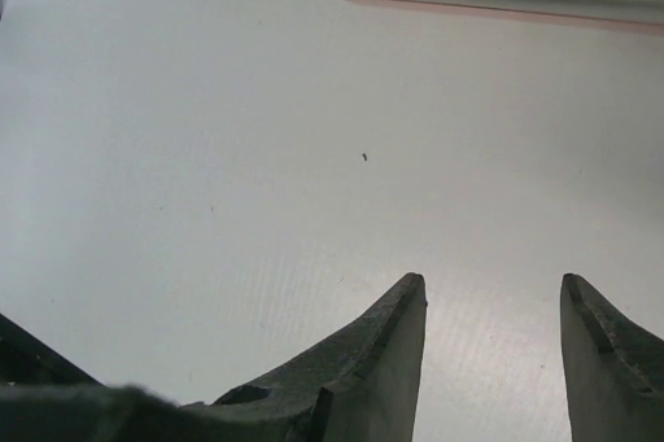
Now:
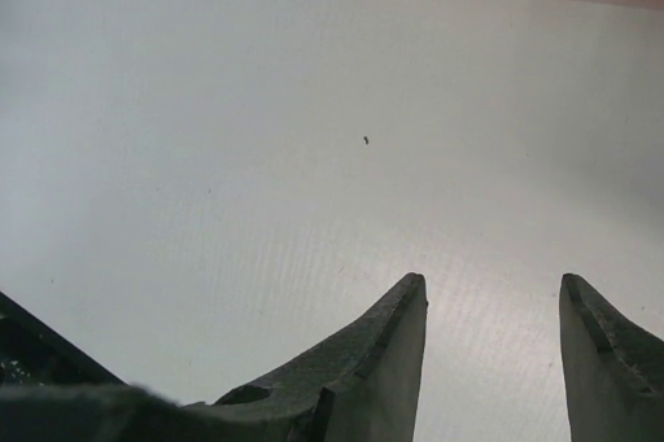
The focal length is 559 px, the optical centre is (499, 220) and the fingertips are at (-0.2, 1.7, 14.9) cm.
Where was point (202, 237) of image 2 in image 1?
[204, 254]
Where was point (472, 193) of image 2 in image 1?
[467, 204]
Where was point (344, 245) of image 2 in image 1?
[343, 257]
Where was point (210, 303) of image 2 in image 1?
[211, 317]
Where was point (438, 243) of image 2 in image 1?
[435, 251]
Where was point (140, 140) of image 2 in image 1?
[142, 161]
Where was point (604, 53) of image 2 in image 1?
[590, 73]
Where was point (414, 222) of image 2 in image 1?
[411, 233]
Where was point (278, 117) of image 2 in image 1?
[279, 136]
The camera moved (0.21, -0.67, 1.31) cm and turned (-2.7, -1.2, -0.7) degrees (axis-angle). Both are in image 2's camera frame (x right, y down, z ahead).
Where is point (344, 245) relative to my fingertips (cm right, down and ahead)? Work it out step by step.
Match in image 1: (343, 257)
Lens distortion: small
Without the rotation = (343, 257) rotated by (2.7, 1.2, 0.7) degrees = (356, 229)
Parallax in y = 229 - 245 = -16 px
Pixels from centre = 229 - 220 = 9 px
Depth = (focal length × move down - pixels from centre × move ahead) / parallax = (559 × (-0.67) - 9 × 1.31) / (-16) = (-374.53 - 11.79) / (-16) = -386.32 / (-16) = 24.1 cm
Right of the camera = (x - centre x) × depth / focal length = (344 - 499) × 24.1 / 559 = -6.7 cm
Down from the camera = (y - centre y) × depth / focal length = (245 - 220) × 24.1 / 559 = 1.1 cm
From the fingertips = (right, down, depth) - fingertips = (-6.7, 1.1, 24.1) - (-0.2, 1.7, 14.9) = (-6.5, -0.6, 9.2) cm
Would closing now pinch that exact spot? no
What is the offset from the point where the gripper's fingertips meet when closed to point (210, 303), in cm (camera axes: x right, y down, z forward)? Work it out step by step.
Match in image 1: (211, 317)
Lens distortion: small
Without the rotation = (211, 317) rotated by (2.7, 1.2, 0.7) degrees = (227, 286)
Parallax in x = 227 - 210 = 17 px
Pixels from centre = 227 - 499 = -272 px
Depth = (focal length × move right - pixels from centre × move ahead) / parallax = (559 × 0.21 - (-272) × 1.31) / 17 = (117.39 - (-356.32)) / 17 = 473.71 / 17 = 27.9 cm
Right of the camera = (x - centre x) × depth / focal length = (210 - 499) × 27.9 / 559 = -14.4 cm
Down from the camera = (y - centre y) × depth / focal length = (303 - 220) × 27.9 / 559 = 4.1 cm
From the fingertips = (right, down, depth) - fingertips = (-14.4, 4.1, 27.9) - (-0.2, 1.7, 14.9) = (-14.2, 2.4, 13.0) cm
Would closing now pinch that exact spot? no
